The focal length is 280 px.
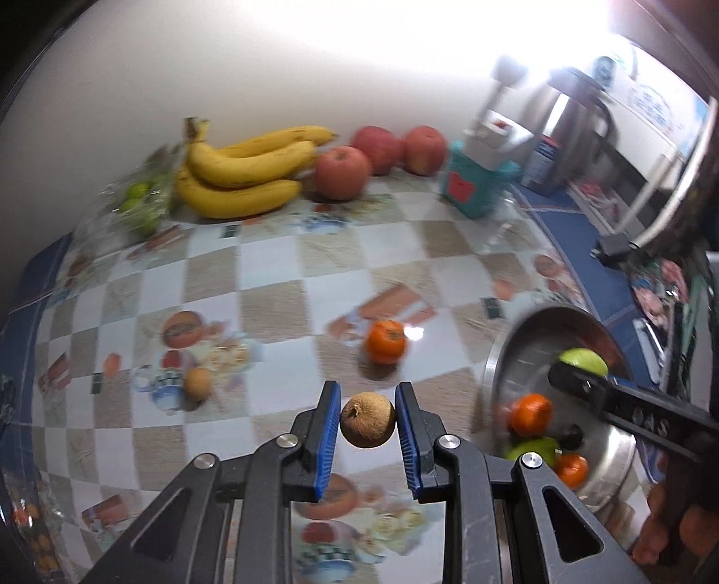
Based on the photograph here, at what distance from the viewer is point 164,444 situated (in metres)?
0.18

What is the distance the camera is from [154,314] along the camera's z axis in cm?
23.7

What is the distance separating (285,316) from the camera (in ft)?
0.83

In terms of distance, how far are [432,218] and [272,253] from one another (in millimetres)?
203

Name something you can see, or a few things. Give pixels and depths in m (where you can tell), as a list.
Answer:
- teal basket [476, 179]: 0.294 m
- small tan fruit [198, 383]: 0.192 m
- small brown round fruit [367, 426]: 0.106 m
- bowl [499, 359]: 0.215 m
- steel kettle [571, 134]

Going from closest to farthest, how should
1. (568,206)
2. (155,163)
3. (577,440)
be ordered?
(577,440)
(155,163)
(568,206)

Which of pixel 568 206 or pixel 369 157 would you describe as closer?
pixel 369 157

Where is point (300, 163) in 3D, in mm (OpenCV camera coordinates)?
(-78, -187, 295)

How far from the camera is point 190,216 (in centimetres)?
31.1

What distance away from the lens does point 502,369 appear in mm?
234

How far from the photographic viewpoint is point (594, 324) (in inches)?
9.60

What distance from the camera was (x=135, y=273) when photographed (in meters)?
0.26

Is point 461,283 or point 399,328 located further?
point 461,283

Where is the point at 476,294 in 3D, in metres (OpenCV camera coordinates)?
(0.121, -0.023, 0.281)

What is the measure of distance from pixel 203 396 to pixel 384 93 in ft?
1.55

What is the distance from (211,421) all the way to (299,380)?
0.288 ft

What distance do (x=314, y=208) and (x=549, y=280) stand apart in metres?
0.32

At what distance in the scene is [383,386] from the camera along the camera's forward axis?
0.23 m
